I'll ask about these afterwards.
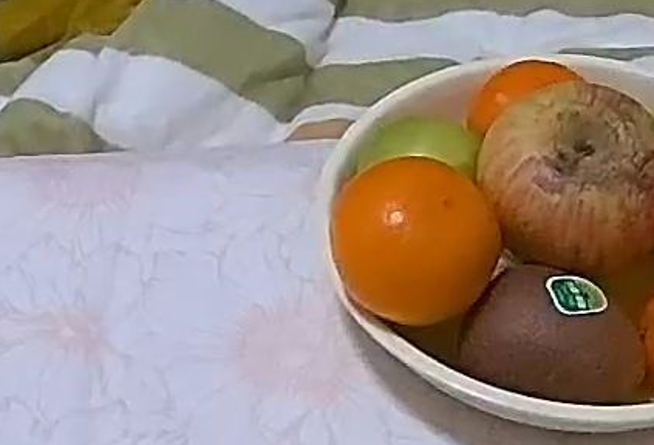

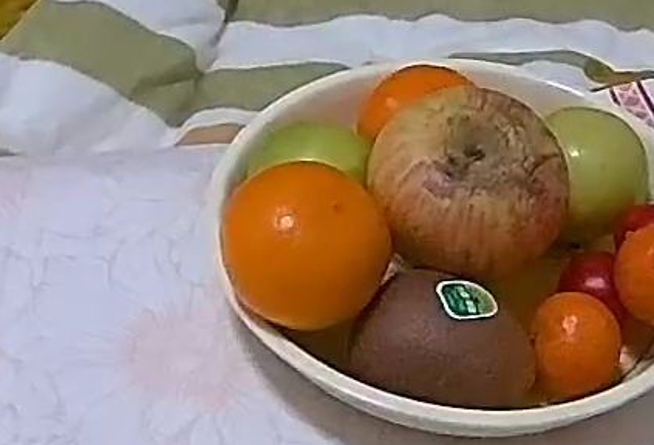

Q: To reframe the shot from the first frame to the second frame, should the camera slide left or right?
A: right
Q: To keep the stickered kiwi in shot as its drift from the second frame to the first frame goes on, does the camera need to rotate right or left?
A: right
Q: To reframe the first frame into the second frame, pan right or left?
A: right
